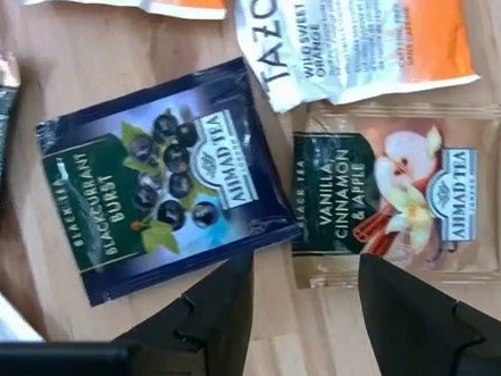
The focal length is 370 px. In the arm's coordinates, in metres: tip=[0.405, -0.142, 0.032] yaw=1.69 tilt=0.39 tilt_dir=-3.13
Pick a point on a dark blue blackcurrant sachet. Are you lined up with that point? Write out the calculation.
Dark blue blackcurrant sachet: at (167, 175)
Where the gripper would land: (307, 263)
Gap right in the picture ≈ -0.049 m
Gap up in the picture ≈ 0.032 m
Picture right, in the arm's axes = (cos(yaw), sin(yaw)) = (cos(1.69), sin(1.69)) = (-0.119, 0.993)
Picture up, in the arm's axes = (-sin(yaw), cos(yaw)) = (-0.993, -0.119)
Move = gap right · picture right + gap up · picture up = -0.049 · (-0.119, 0.993) + 0.032 · (-0.993, -0.119) = (-0.026, -0.052) m
New position = tip + move = (0.405, -0.142) + (-0.026, -0.052) = (0.379, -0.194) m
Distance to move = √((-0.026)² + (-0.052)²) = 0.058 m
Lined up (within 0.02 m)? 0.058 ≥ 0.02, so no
